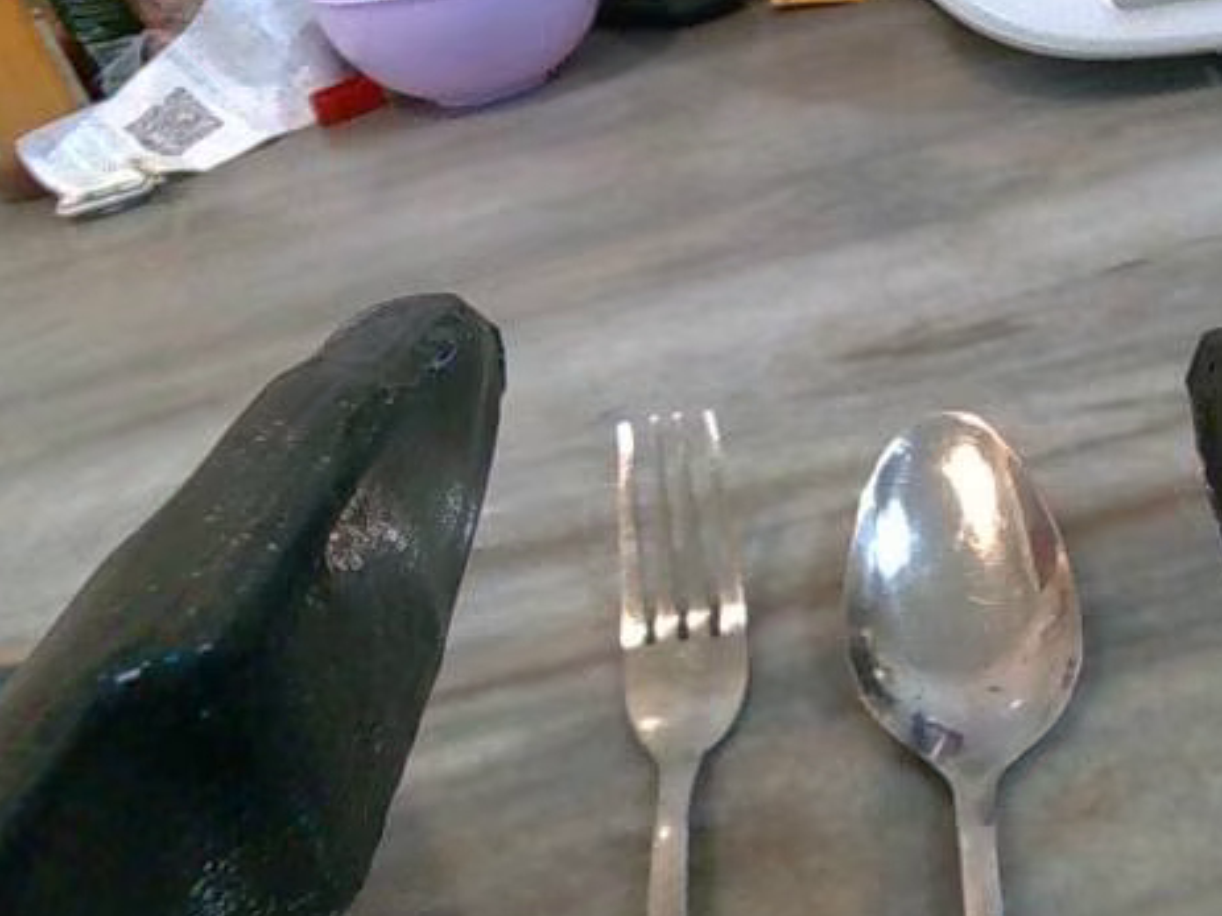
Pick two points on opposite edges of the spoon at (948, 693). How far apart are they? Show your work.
Real span ≈ 3.5 cm
Opposite edges: (858, 698), (1075, 687)
Span in the image = sqrt((1075 - 858)^2 + (698 - 687)^2) = 217 px
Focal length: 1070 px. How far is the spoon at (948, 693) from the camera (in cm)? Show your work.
Distance = focal length * real span / span in the image = 1070 * 3.5 / 217 = 17.3 cm
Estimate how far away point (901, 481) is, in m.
0.201
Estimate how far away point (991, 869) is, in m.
0.154
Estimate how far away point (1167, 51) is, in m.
0.364
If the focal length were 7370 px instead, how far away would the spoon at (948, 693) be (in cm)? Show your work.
Distance = focal length * real span / span in the image = 7370 * 3.5 / 217 = 118.9 cm
